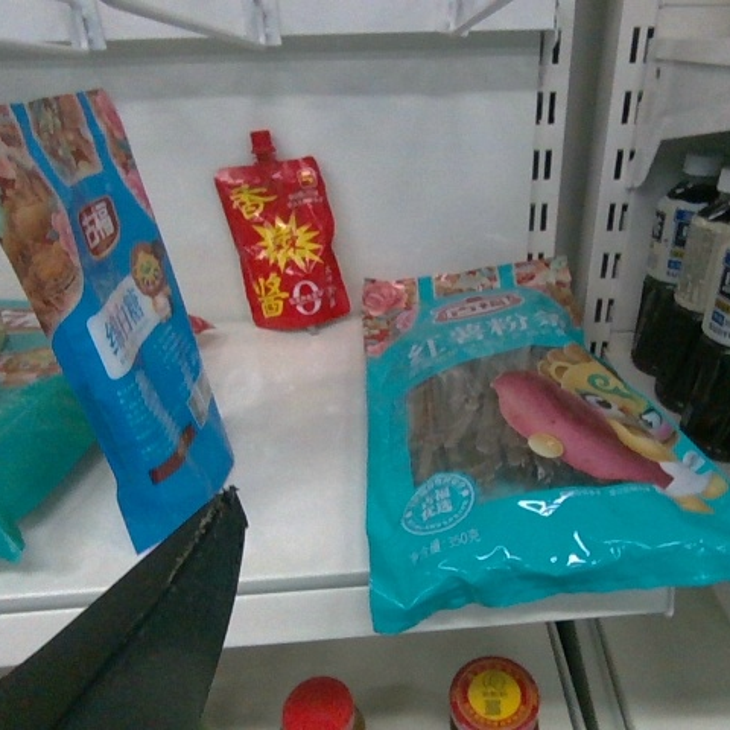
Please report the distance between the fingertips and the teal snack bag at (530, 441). 25.2 cm.
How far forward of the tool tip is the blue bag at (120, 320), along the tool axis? 20.2 cm.
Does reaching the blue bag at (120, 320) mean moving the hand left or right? Left.
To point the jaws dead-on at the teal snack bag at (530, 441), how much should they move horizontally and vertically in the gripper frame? Right: 4.6 cm; down: 13.7 cm.
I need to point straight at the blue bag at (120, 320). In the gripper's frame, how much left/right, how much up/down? Left: 16.3 cm; down: 5.8 cm.
